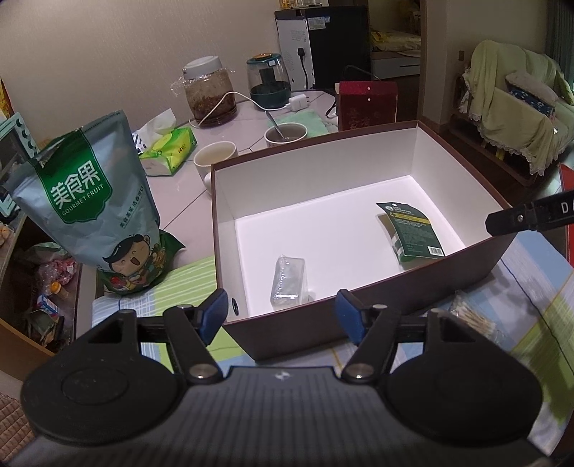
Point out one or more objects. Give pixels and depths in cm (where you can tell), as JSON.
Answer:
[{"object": "brown box", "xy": [401, 294], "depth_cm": 22.7}, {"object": "tissue pack", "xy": [168, 147], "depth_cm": 55.5}, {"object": "tall grey-green snack bag", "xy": [89, 201], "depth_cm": 24.6}, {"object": "red carton", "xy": [366, 104], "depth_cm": 40.6}, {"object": "clear plastic packet", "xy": [288, 283]}, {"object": "dark green lip-balm card", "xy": [412, 230], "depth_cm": 33.7}]

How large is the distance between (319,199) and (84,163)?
13.56 inches

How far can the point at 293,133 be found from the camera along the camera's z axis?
0.510 metres

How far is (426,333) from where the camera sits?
0.247 feet

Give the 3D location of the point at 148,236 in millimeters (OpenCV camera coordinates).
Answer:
(-176, 10, 322)

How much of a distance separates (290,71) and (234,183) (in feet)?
3.018

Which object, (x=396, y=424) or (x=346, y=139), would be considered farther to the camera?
(x=346, y=139)

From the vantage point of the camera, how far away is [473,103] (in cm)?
140.5

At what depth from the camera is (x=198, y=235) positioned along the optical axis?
1.414 feet

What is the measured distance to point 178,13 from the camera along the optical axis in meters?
0.747

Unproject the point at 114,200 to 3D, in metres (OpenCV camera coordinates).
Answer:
(-0.194, -0.033, 0.264)

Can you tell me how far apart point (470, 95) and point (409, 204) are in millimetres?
1831

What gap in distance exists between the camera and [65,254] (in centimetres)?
80.2

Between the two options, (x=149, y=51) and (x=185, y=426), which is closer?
(x=185, y=426)

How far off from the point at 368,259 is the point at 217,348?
228 millimetres

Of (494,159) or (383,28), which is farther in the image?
(383,28)

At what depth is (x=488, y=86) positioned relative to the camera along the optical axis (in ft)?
3.979

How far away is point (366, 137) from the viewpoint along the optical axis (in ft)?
1.209
